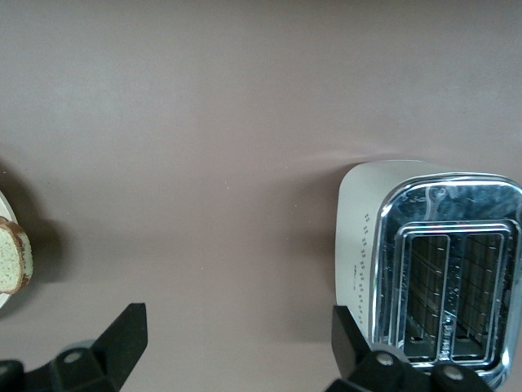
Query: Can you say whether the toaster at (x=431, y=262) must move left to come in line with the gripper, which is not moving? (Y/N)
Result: Y
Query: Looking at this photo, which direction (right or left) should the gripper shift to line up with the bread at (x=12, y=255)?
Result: left
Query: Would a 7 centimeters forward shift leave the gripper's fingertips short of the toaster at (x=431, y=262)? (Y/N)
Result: Y
